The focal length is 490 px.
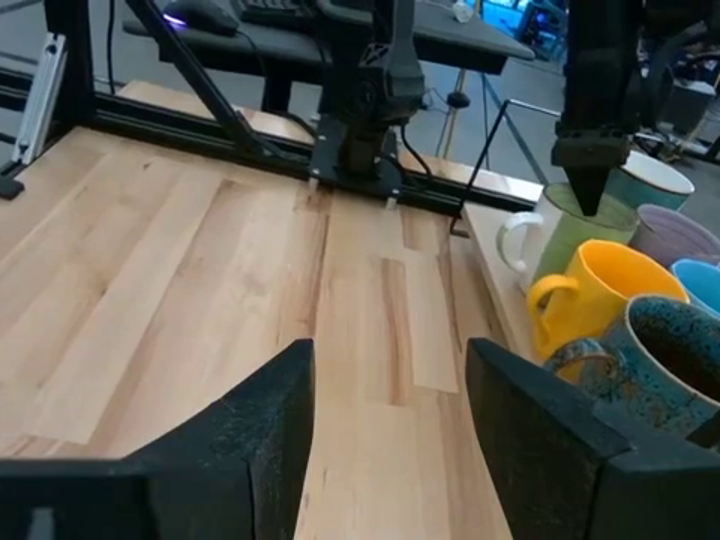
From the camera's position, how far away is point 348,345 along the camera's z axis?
1.462ft

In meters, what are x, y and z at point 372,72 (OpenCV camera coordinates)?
(0.015, -0.230, 0.566)

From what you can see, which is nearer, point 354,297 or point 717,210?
point 354,297

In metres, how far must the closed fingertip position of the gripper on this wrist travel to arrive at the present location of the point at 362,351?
0.340

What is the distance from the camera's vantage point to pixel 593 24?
401mm

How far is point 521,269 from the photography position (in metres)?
0.478

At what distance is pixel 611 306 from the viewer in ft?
1.200

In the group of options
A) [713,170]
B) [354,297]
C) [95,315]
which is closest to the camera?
[95,315]

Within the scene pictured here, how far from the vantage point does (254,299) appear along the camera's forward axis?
0.458 metres

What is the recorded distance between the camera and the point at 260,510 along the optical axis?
63 mm

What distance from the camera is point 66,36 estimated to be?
541 mm

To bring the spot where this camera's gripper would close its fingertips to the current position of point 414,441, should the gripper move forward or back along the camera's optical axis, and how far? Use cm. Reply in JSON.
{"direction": "forward", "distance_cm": 27.6}

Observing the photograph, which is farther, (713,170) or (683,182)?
(713,170)

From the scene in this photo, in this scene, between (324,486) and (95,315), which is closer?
(324,486)

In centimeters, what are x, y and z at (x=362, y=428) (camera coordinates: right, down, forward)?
(0.2, 12.4, 38.1)

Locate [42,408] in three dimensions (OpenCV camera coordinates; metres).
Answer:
(-0.216, 0.095, 0.323)

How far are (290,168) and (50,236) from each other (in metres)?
0.296

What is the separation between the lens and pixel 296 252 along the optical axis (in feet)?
1.738

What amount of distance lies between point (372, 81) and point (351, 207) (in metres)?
0.155

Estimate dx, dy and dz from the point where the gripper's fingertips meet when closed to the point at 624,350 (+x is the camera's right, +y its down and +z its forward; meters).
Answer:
(0.155, 0.030, 0.192)

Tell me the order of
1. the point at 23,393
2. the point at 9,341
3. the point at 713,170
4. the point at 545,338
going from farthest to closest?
the point at 713,170
the point at 545,338
the point at 9,341
the point at 23,393

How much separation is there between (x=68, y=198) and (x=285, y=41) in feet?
1.792

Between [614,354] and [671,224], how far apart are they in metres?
0.254

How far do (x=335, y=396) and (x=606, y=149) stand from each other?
0.309m

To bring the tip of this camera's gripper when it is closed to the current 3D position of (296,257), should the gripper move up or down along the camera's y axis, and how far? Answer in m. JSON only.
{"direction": "up", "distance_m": 0.033}

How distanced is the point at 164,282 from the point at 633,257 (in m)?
0.417

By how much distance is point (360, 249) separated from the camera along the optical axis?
568mm
